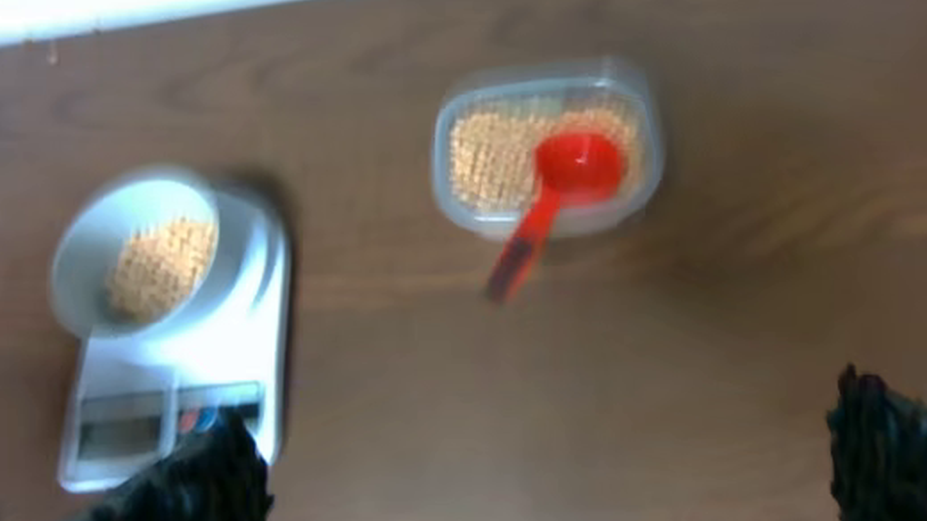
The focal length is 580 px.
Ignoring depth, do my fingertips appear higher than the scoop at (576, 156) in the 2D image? No.
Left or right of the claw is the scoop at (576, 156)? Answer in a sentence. From the hand's current position, the scoop at (576, 156) is to the right.
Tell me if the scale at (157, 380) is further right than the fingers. no
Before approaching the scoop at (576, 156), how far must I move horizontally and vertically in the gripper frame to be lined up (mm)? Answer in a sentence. To center the scoop at (576, 156) on the tool axis, the gripper moves 35 millimetres to the right and 47 millimetres down.
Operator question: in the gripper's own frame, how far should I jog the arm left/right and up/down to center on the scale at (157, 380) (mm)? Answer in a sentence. To line the gripper up with the scale at (157, 380) in its own frame, it should move 270 millimetres to the left and 195 millimetres down.
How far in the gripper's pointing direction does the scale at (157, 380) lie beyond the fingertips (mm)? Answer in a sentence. In the gripper's forward direction, the gap from the tips to the scale at (157, 380) measures 265 millimetres.
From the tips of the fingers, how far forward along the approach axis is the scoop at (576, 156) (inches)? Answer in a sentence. The fingertips would come level with the scoop at (576, 156) after a forward move of 13.3 inches.
